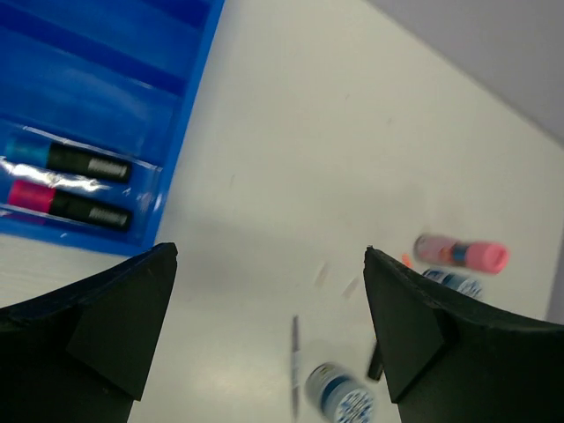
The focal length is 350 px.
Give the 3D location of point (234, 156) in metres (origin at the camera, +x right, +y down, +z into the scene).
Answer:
(-0.057, -0.071, 0.419)

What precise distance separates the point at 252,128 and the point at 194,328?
0.250m

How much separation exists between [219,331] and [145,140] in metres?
0.237

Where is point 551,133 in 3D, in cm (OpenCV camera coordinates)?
(55.0, -16.6, 69.9)

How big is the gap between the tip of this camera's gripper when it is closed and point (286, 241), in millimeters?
304

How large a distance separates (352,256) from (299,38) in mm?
305

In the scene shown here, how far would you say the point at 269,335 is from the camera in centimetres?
44.6

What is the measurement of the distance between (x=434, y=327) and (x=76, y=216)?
34.5cm

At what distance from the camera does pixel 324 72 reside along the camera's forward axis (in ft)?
1.541

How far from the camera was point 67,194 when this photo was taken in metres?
0.331

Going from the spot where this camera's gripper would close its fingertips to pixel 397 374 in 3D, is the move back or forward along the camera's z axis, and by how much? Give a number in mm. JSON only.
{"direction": "back", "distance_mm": 45}

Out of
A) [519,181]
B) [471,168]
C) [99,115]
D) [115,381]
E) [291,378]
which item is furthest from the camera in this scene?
[519,181]

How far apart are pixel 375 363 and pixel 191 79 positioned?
45.9 cm

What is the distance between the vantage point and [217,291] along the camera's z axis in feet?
1.362

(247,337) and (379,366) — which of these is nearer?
(247,337)

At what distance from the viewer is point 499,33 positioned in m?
0.494

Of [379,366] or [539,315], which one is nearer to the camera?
[379,366]

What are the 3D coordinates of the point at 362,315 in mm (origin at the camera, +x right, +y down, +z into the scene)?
(119, 149, 509)

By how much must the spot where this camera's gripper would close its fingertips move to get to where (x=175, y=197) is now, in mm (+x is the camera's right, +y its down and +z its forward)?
(-114, -36, 242)

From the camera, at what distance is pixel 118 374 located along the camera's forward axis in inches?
3.88

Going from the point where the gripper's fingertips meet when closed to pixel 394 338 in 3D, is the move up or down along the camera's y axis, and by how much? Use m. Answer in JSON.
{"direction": "down", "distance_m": 0.022}

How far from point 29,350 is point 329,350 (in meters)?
0.467

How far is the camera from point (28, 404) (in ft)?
0.223

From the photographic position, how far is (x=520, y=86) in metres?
0.590

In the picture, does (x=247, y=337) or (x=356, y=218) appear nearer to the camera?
(x=247, y=337)

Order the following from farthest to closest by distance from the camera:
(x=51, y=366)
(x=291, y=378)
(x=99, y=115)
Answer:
(x=291, y=378)
(x=99, y=115)
(x=51, y=366)

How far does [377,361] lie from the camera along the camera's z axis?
517 millimetres
